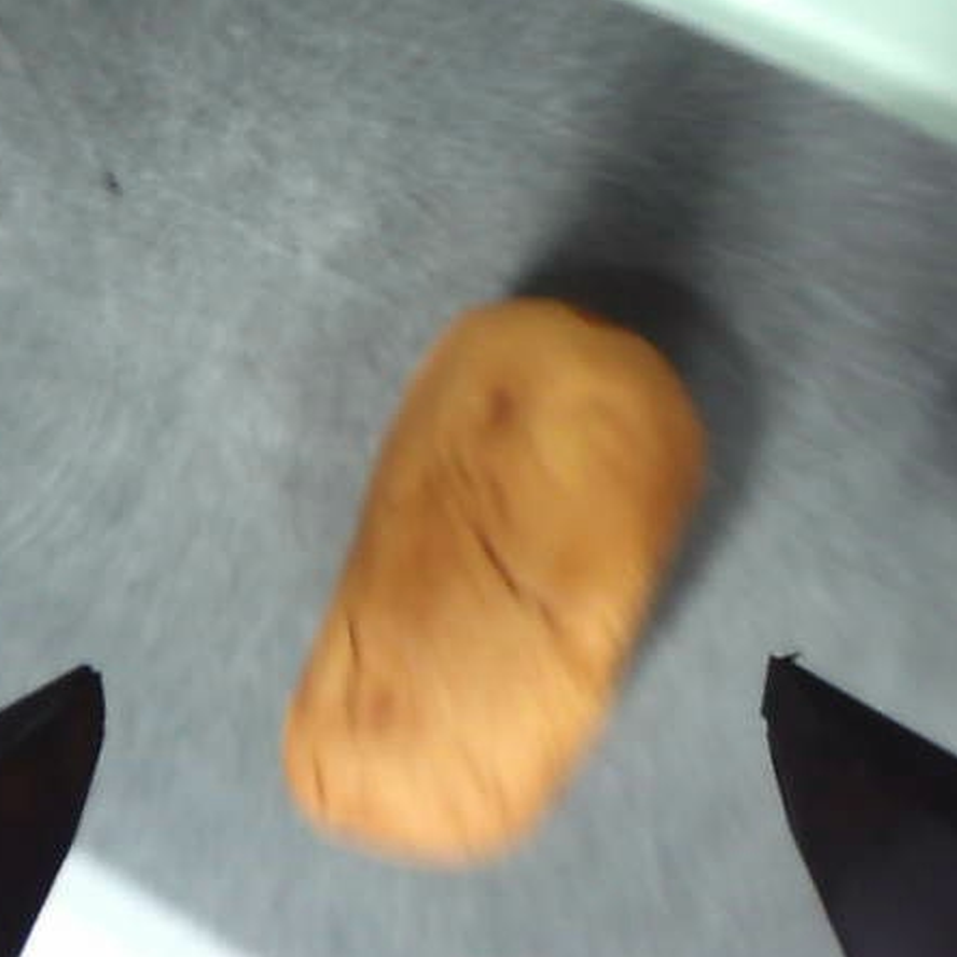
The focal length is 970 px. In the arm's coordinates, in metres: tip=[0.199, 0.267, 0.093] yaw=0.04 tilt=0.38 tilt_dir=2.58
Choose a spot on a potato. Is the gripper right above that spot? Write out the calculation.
Potato: pixel (537, 481)
Where the gripper would land: (472, 657)
Gap right in the image ≈ 0.008 m
Gap up in the image ≈ 0.026 m
Image right, in the arm's axes = (cos(yaw), sin(yaw)) = (cos(0.04), sin(0.04)) = (0.999, 0.040)
Image up, in the arm's axes = (-sin(yaw), cos(yaw)) = (-0.040, 0.999)
Move = gap right × image right + gap up × image up = 0.008 × (0.999, 0.040) + 0.026 × (-0.040, 0.999) = (0.007, 0.026) m
Goal = tip + move = (0.199, 0.267) + (0.007, 0.026) = (0.206, 0.293) m
Distance to move = √(0.007² + 0.026²) = 0.027 m
Lined up (within 0.02 m)? 0.027 ≥ 0.02, so no
